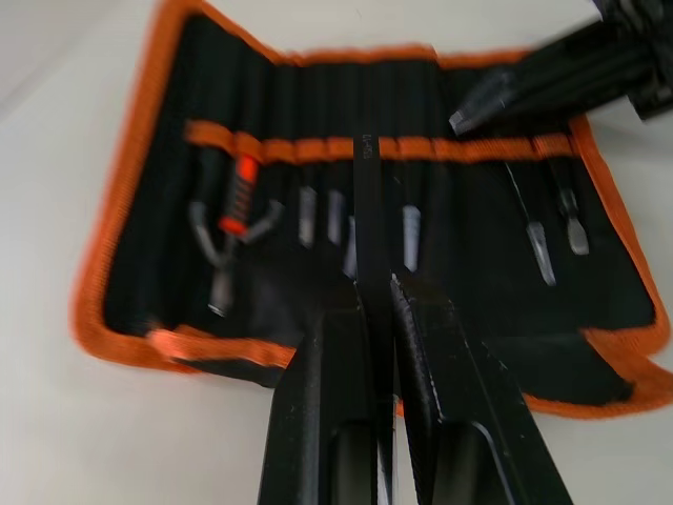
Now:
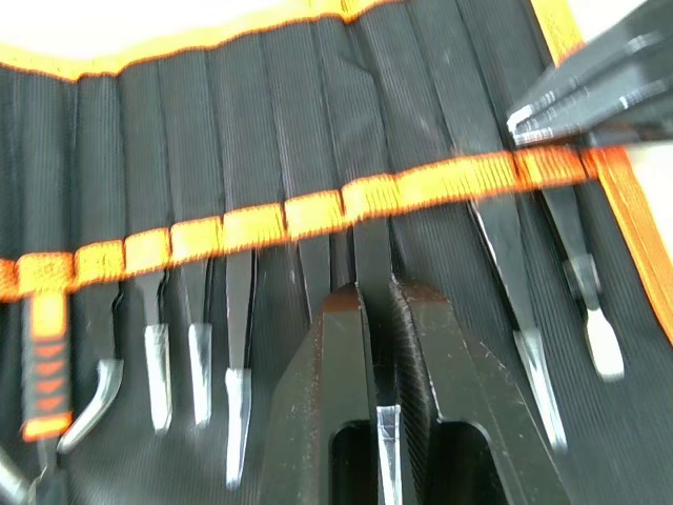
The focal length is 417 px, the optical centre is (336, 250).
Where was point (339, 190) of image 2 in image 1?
[431, 140]
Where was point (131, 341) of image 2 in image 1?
[290, 195]
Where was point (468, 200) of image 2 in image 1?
[502, 157]
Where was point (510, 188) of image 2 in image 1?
[525, 154]
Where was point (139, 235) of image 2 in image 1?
[306, 141]
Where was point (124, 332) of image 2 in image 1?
[286, 190]
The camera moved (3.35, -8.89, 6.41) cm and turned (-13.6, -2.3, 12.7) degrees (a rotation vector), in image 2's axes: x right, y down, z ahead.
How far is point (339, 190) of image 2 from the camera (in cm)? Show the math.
Same point in image 1: (431, 140)
Lens distortion: small
With the camera's turn undone = (431, 140) rotated by (13.6, 2.3, -12.7) degrees = (418, 1)
Disparity in y = 1 - 190 = -189 px
Pixels from centre = 1 - 250 = -249 px
Depth = (focal length * move down - pixels from centre * move ahead) / disparity = (417 * (-8.89) - (-249) * 6.41) / (-189) = (-3707.13 - (-1596.09)) / (-189) = -2111.04 / (-189) = 11.2 cm
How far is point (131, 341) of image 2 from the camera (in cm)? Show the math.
Same point in image 1: (290, 195)
Lens distortion: small
With the camera's turn undone = (290, 195) rotated by (13.6, 2.3, -12.7) degrees = (282, 101)
Disparity in y = 101 - 341 = -240 px
Pixels from centre = 101 - 250 = -149 px
Depth = (focal length * move down - pixels from centre * move ahead) / disparity = (417 * (-8.89) - (-149) * 6.41) / (-240) = (-3707.13 - (-955.09)) / (-240) = -2752.04 / (-240) = 11.5 cm
